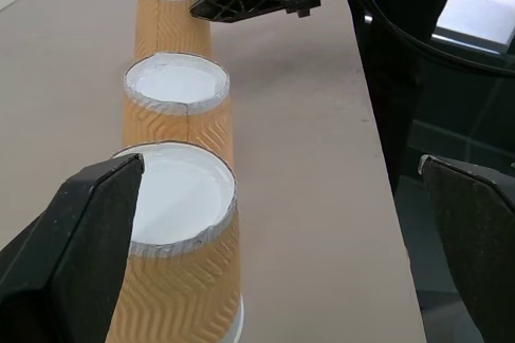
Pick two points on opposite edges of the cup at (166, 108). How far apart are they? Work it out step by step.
Physical size ≈ 5.2 cm
Edge pixels: (125, 107), (230, 111)
Size in the image = √((230 - 125)² + (111 - 107)²) = 105 px
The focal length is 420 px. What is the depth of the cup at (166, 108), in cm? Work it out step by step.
Depth = focal length · physical size / size in the image = 420 · 5.2 / 105 = 20.8 cm
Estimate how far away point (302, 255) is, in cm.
23.5
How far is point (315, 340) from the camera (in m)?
0.196
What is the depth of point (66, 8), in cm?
48.0
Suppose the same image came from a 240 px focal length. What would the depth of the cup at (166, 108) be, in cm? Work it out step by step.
Depth = focal length · physical size / size in the image = 240 · 5.2 / 105 = 11.9 cm
